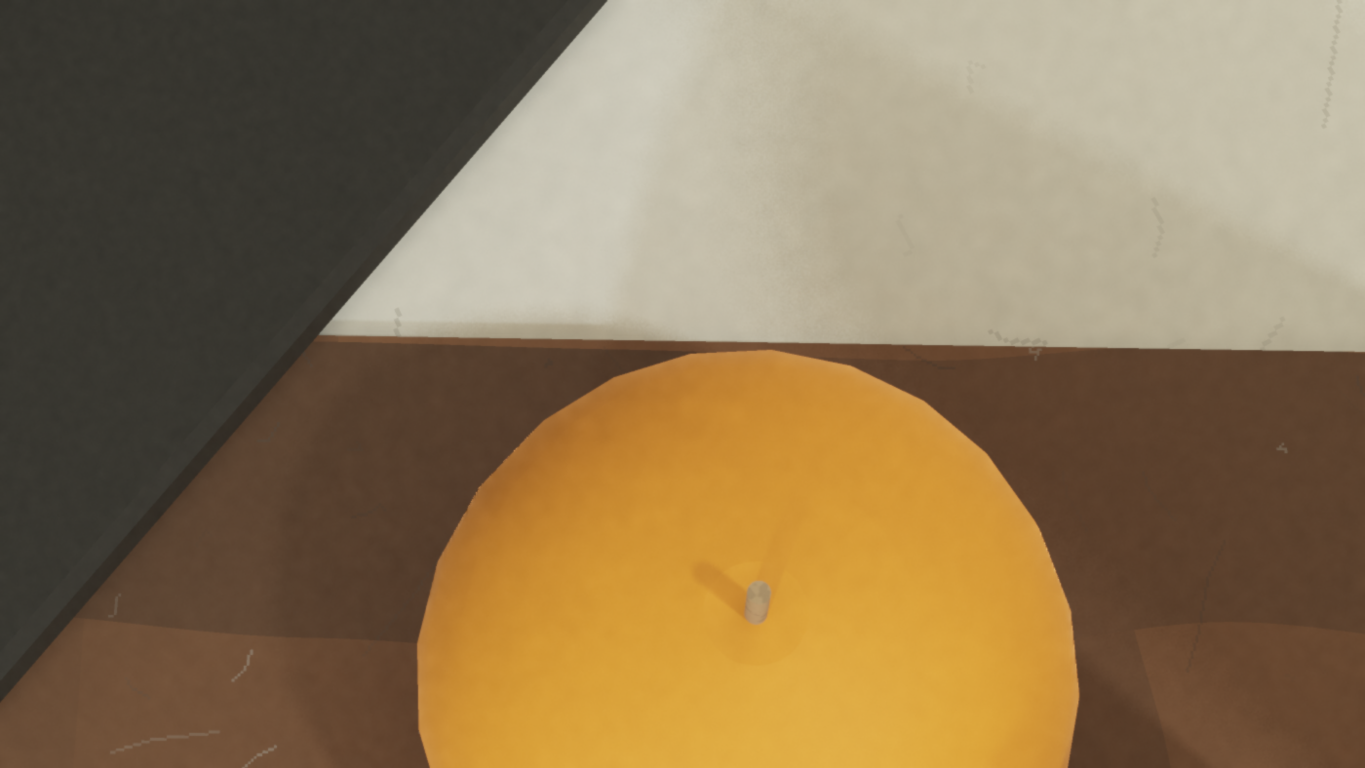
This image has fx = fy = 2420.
What distance separates the point at (70,178) from the camera?
Roughly 34.5 centimetres.

Estimate depth: the point at (475,612).
Maybe 27.4 centimetres.

Which is farther from the spot the photo was taken from, the point at (502,270) or the point at (897,751)?
The point at (502,270) is further away.

Range to the point at (755,167)?
Estimated at 35.8 centimetres.

Estimate depth: the point at (702,228).
Estimated at 35.5 centimetres.

So how far is the point at (755,167) from the point at (365,186)?
Approximately 5.8 centimetres.

Find the real distance, not the image one, between the point at (475,612) and the point at (502,270).
Roughly 9.0 centimetres in a straight line.

What's the as-the-crow-flies distance from the point at (702,228) to the point at (897,751)?
Just about 11.5 centimetres.

